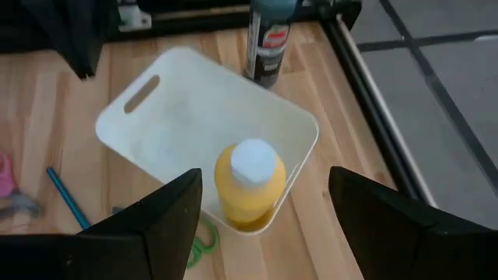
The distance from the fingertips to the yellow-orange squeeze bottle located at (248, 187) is five centimetres.
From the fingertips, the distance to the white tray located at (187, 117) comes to twenty-six centimetres.
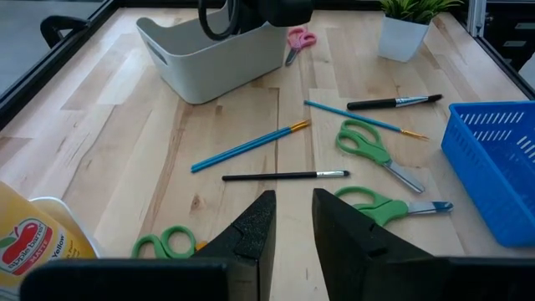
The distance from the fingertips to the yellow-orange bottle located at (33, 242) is sixteen centimetres.
